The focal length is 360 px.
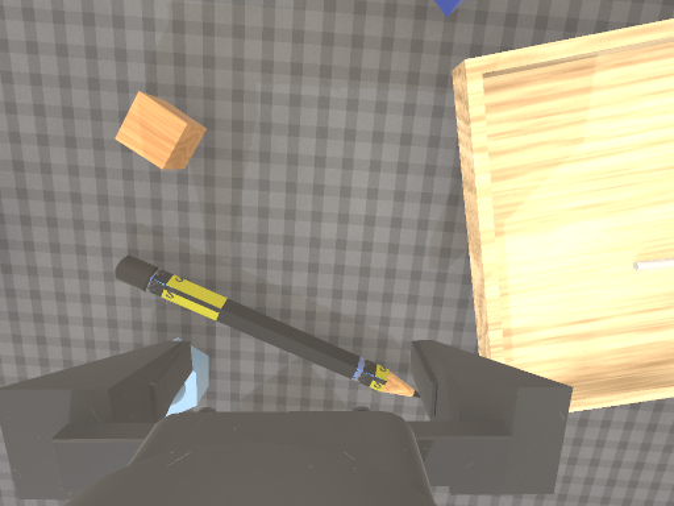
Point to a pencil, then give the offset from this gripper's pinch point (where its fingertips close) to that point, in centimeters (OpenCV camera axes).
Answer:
(258,326), offset (-1.8, -0.8, 1.2)

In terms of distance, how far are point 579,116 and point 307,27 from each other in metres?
0.101

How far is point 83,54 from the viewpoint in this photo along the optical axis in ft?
0.420

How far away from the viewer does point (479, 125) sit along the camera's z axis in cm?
11.9

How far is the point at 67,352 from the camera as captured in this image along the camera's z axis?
0.156 m

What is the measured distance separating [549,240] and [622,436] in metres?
0.102

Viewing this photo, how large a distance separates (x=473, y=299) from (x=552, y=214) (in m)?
0.044

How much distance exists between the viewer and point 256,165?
13.6cm

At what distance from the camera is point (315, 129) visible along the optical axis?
0.133 meters

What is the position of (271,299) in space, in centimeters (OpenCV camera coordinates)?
(-2.7, 1.9, 14.9)

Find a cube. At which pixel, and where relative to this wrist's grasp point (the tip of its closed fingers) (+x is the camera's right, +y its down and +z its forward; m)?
(159,132), offset (-0.045, -0.076, -0.012)

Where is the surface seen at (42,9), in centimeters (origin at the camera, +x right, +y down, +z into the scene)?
(-10.2, -8.4, 12.5)

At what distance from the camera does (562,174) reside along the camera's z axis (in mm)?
133

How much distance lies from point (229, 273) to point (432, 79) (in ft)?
0.348

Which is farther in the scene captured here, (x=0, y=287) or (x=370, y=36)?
(x=0, y=287)

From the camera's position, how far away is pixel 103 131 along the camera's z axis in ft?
0.440

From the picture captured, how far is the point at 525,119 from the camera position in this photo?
0.129m
